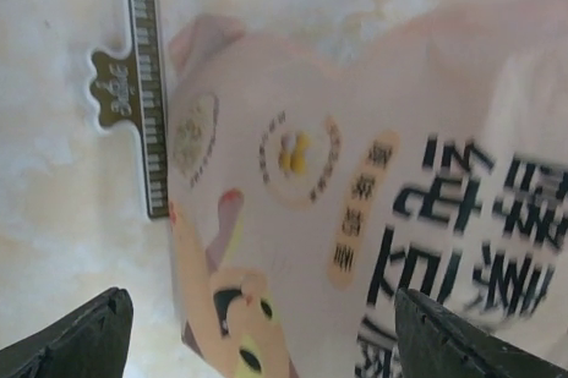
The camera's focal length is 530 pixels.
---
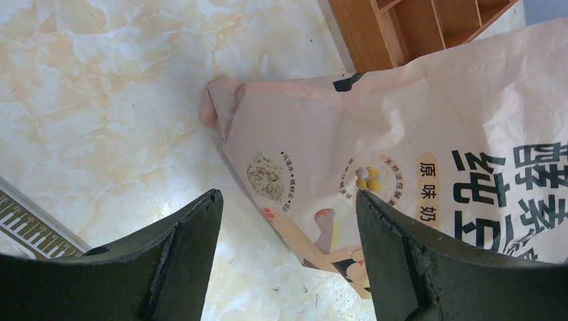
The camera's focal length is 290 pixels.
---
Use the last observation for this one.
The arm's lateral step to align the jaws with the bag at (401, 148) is two inches to the right.
